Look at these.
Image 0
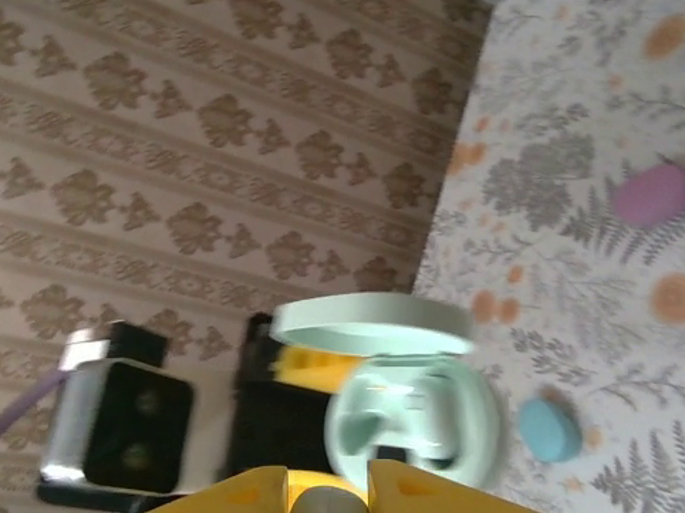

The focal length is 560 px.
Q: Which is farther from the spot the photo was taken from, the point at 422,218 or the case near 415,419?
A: The point at 422,218 lies farther out.
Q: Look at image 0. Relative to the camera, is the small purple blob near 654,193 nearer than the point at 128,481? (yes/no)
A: No.
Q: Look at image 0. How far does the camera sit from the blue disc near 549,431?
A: Estimated at 47.2 cm.
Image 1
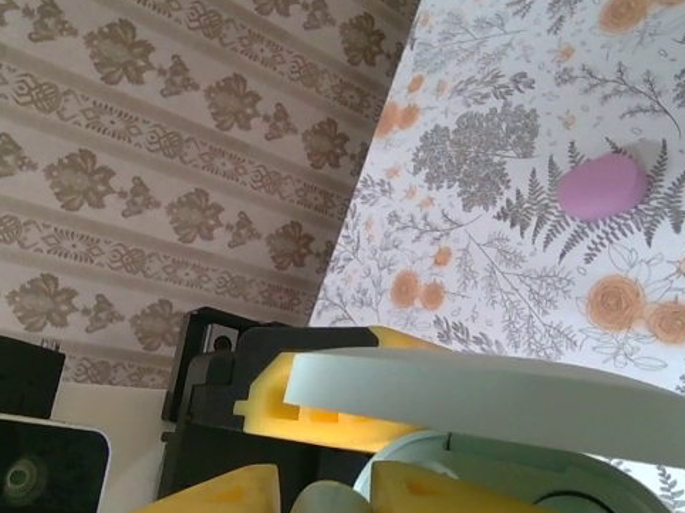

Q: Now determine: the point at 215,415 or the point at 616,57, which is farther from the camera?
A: The point at 616,57, by depth.
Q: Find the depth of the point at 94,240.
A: Estimated at 61.1 cm.
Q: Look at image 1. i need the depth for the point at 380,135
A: Roughly 67.6 cm.
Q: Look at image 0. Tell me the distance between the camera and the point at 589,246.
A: Roughly 51.9 cm.
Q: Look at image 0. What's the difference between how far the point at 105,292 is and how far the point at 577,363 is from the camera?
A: Estimated 17.4 cm.
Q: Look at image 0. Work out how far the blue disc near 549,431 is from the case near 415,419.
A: Estimated: 37.7 cm.
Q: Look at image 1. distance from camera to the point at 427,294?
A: That's 54.8 cm.
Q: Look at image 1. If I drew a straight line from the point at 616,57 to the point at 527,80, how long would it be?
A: About 8.1 cm.
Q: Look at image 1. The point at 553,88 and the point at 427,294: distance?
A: Approximately 21.6 cm.
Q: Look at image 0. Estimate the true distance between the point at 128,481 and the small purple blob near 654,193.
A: Just about 43.3 cm.
